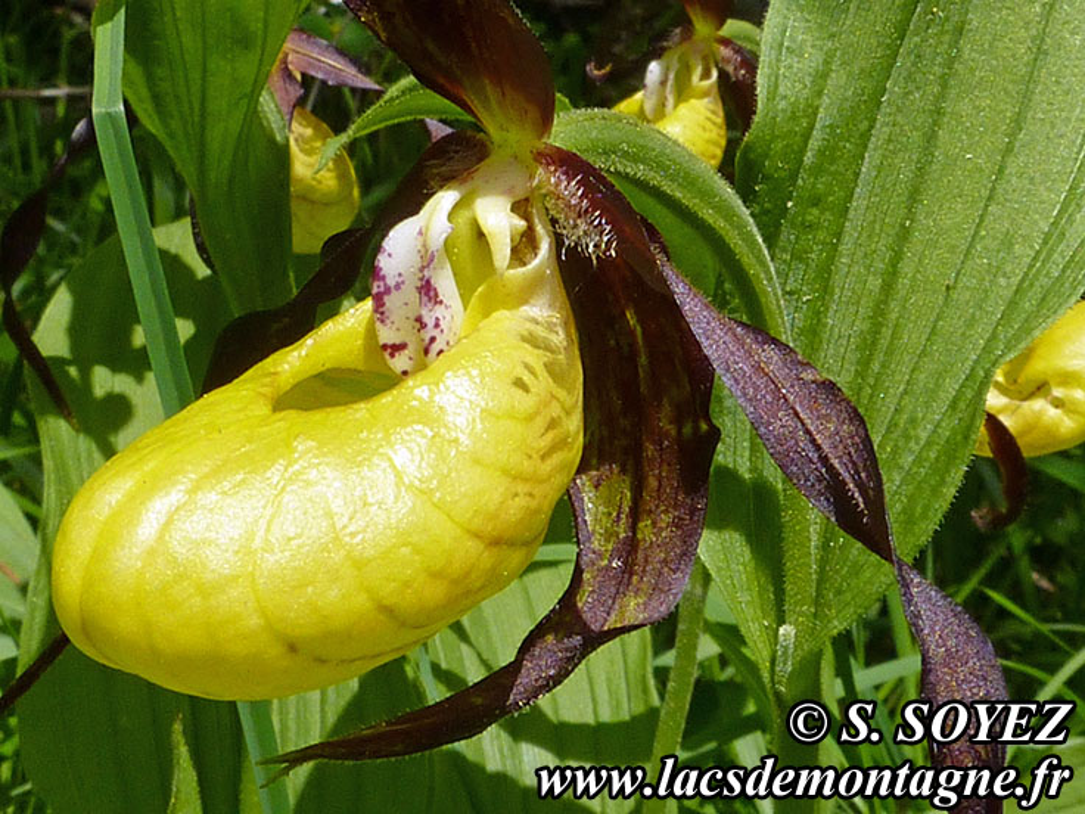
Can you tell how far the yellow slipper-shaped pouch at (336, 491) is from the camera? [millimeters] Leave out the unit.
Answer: 101
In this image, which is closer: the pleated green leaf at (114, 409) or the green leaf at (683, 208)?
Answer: green leaf
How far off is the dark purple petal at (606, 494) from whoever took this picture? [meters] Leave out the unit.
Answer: 0.122
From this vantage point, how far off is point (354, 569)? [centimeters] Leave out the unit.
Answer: 10.0
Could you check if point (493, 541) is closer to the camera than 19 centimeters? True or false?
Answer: true
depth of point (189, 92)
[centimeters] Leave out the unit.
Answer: 12.6
